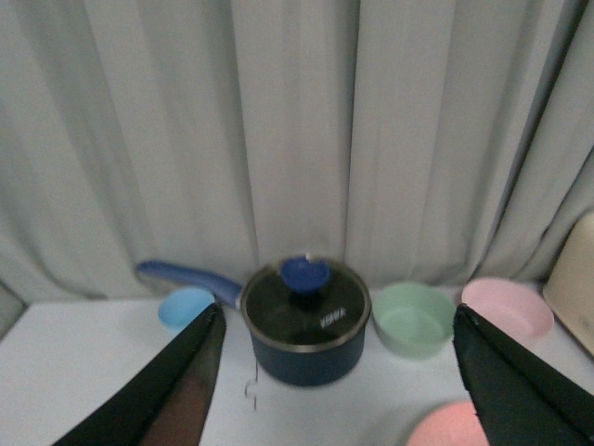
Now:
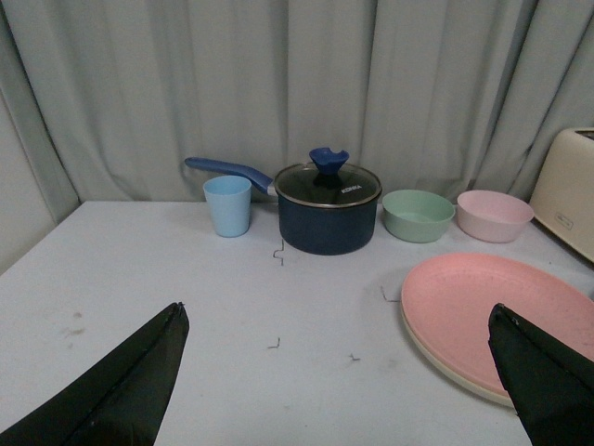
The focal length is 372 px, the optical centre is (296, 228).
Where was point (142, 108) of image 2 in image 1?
[75, 217]
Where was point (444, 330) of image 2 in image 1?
out of view
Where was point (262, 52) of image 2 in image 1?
[213, 150]
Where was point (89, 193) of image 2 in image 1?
[34, 295]
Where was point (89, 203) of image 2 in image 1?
[35, 307]
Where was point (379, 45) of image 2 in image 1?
[360, 139]
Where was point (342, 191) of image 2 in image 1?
[321, 324]
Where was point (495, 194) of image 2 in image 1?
[505, 282]
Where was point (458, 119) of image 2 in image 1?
[461, 206]
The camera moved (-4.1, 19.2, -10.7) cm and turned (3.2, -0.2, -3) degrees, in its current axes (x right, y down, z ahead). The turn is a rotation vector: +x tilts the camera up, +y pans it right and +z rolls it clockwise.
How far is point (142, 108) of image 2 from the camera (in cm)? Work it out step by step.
In image 1: (75, 217)
Lens distortion: small
Corrected for the turn = (75, 217) rotated by (-3.2, 0.2, 3) degrees = (77, 226)
Shift in y = 226 - 108 = 118 px
Pixels from centre = 226 - 228 = -2 px
Depth = (focal length · move down - pixels from centre · move ahead) / shift = (372 · 19.2 - (-2) · (-10.7)) / 118 = (7142.4 - 21.4) / 118 = 7121 / 118 = 60.3 cm
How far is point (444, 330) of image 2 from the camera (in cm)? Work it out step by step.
In image 1: out of view, so can't triangulate
Depth ≈ 42.3 cm
